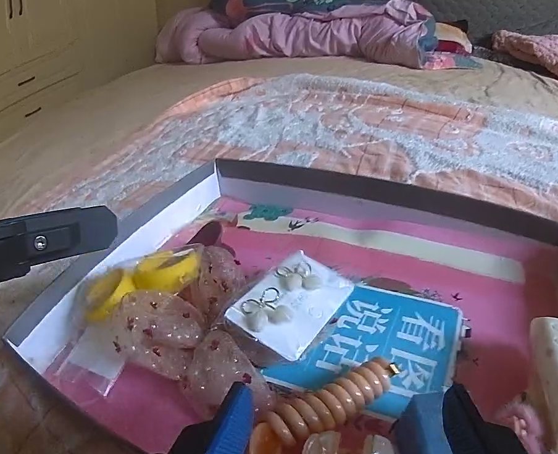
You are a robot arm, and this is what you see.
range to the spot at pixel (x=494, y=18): 143.2 centimetres.
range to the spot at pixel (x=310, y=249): 26.3 centimetres.
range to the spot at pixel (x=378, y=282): 22.6 centimetres.
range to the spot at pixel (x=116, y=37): 232.7 centimetres.
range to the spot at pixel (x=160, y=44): 155.3 centimetres.
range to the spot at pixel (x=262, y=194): 32.0 centimetres.
